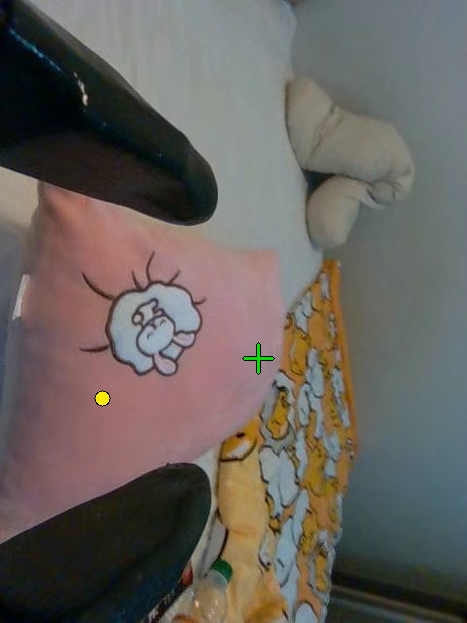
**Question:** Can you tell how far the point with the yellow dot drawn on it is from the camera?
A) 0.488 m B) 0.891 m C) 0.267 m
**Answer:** C

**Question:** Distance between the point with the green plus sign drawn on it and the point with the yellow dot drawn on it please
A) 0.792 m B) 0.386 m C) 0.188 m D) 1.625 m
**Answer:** C

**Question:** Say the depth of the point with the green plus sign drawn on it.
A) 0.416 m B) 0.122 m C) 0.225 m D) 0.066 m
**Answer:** A

